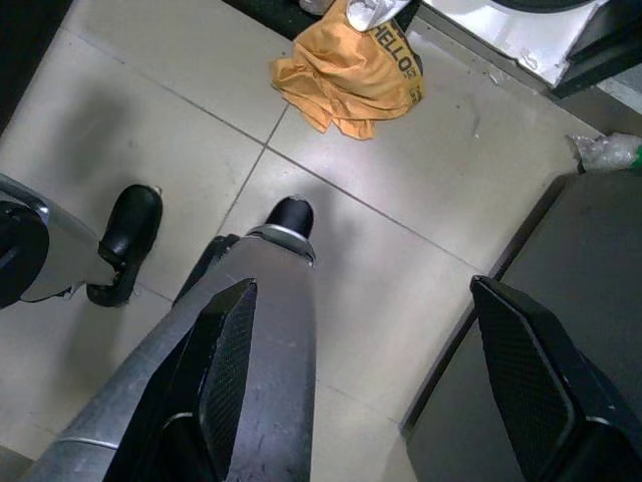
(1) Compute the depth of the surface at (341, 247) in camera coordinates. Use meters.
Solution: The camera is 0.640 meters from the surface at (341, 247).
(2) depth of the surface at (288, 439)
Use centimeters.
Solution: 12.4 centimeters.
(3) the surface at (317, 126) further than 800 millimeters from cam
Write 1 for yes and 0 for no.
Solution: 0
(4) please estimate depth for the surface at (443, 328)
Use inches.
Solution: Its depth is about 25.9 inches.
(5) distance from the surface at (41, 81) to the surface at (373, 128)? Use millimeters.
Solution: About 494 millimeters, straight-line.
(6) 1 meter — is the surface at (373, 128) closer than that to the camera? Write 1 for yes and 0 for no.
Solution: 1
